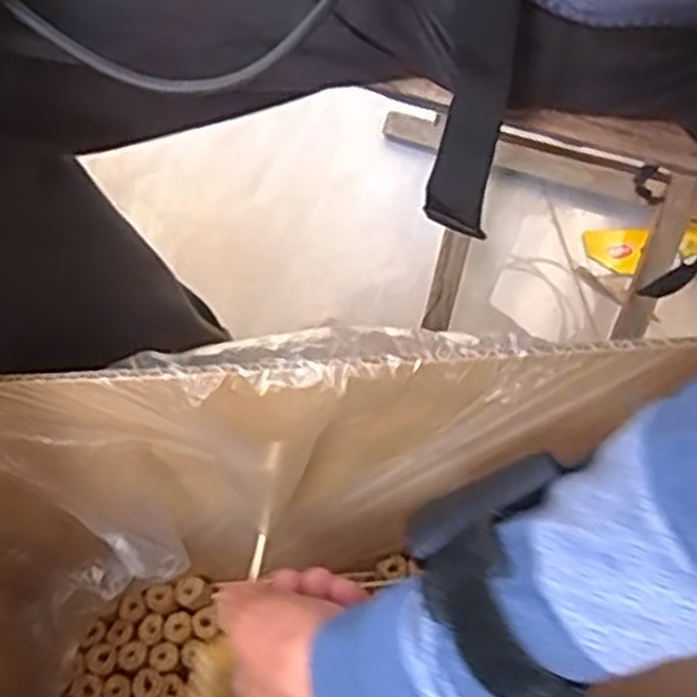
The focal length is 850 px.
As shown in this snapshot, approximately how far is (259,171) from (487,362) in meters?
0.49

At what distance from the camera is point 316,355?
1.097 ft

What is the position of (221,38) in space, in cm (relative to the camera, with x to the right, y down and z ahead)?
(-5.1, -12.2, 34.8)

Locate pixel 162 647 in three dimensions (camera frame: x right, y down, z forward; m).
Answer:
(-0.121, 0.195, 0.530)

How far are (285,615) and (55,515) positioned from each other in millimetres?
135

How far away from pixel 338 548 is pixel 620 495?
342 millimetres

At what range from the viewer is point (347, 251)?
76.7 centimetres

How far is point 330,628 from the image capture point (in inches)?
12.37

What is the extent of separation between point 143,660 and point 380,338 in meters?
0.31

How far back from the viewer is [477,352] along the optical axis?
0.34 meters

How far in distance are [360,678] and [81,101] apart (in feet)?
0.83

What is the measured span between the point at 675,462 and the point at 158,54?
24.2 cm

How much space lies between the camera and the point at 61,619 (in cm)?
43.8

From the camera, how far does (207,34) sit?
345 mm

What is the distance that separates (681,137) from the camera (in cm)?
42.8

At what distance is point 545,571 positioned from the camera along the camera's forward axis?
10.16 inches

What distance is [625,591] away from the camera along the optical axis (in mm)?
244

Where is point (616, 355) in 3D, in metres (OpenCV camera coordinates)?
(0.108, 0.004, 0.347)
